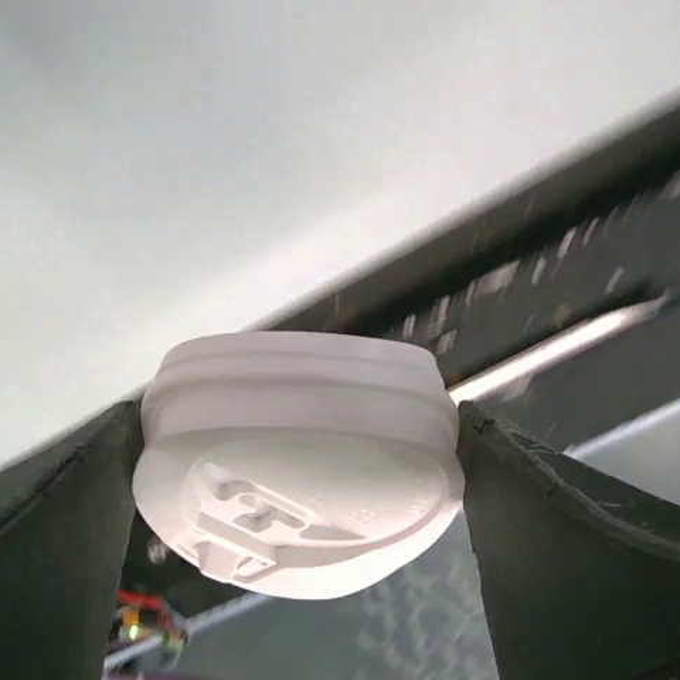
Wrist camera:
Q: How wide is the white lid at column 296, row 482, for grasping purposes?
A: Approximately 69 mm.
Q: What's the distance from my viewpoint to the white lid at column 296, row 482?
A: It's about 133 mm away.
